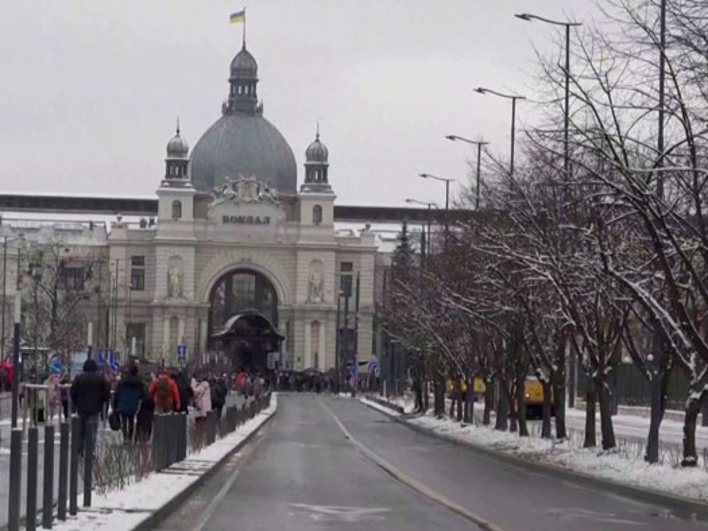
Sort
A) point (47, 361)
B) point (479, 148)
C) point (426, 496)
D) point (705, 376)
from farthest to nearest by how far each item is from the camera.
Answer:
point (47, 361) > point (479, 148) > point (705, 376) > point (426, 496)

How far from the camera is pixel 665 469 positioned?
30096 millimetres

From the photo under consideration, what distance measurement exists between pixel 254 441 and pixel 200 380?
259 cm

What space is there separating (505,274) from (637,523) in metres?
20.5

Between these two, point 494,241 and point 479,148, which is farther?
point 479,148

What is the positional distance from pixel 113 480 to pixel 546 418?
23.9m

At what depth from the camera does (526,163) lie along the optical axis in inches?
2022

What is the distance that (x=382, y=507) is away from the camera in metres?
23.6

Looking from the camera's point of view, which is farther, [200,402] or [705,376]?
[200,402]

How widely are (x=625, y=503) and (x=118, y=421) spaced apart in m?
11.4

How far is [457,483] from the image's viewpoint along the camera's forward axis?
30261mm

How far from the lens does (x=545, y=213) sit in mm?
38341

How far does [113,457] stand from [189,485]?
4.84 feet

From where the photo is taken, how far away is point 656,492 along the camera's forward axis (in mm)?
27333

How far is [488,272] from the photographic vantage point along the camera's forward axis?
44.7 meters

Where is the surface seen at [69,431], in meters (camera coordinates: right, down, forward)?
(-2.59, 1.51, 17.95)

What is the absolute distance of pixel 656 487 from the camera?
92.7 feet

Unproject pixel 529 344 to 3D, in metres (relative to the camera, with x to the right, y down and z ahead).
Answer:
(4.28, 1.93, 48.48)

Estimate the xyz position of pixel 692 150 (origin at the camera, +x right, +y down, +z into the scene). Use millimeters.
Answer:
(4420, -1506, 25964)

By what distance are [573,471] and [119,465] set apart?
41.4ft

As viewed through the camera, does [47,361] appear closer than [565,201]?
No

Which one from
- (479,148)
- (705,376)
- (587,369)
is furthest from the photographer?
(479,148)

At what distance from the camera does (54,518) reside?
1805 cm
